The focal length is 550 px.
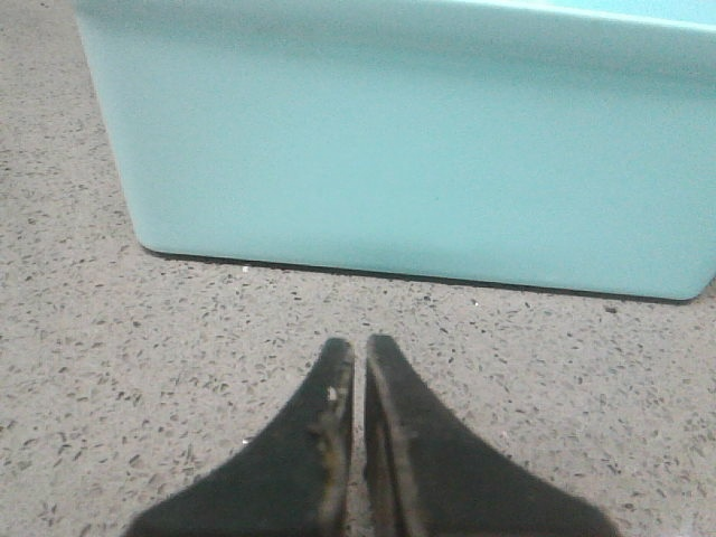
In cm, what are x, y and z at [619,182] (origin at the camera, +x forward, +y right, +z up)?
(18.1, 8.5, 2.1)

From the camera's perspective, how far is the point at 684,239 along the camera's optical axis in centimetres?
19.5

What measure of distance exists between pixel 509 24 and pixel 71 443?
0.533 ft

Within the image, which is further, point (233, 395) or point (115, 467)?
point (233, 395)

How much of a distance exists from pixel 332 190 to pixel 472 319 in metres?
0.071

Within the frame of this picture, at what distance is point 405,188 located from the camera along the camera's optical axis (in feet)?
0.606

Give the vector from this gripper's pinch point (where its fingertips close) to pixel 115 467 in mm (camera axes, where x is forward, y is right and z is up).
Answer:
(29, -63, -25)

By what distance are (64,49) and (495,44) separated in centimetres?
33.7

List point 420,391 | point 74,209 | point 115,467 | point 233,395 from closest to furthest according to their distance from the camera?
point 420,391 < point 115,467 < point 233,395 < point 74,209

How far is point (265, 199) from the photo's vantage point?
0.190m

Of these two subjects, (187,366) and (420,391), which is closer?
(420,391)

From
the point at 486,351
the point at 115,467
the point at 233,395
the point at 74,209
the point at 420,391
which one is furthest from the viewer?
the point at 74,209

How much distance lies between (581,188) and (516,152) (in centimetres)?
2.7

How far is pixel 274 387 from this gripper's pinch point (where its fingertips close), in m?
0.061

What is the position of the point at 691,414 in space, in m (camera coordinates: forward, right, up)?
(0.179, 0.107, -0.054)

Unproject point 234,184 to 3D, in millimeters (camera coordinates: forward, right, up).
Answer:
(185, -42, 21)

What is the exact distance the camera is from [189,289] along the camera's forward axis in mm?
201

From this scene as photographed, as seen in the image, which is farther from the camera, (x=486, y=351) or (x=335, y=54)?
(x=486, y=351)

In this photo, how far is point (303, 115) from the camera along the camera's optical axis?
0.169 meters

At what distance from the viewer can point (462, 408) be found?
0.561 feet

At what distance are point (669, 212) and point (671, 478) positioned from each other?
3.31 inches

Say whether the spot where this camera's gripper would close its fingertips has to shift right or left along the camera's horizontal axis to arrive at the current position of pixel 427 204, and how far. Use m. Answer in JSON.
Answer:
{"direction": "right", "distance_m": 0.024}

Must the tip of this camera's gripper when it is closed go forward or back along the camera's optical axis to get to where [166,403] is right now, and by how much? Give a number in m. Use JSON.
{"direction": "forward", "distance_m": 0.046}

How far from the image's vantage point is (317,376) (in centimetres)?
9.2

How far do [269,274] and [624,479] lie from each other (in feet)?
0.441

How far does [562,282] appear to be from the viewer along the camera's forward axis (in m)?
0.212

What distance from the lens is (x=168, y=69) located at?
0.527 feet
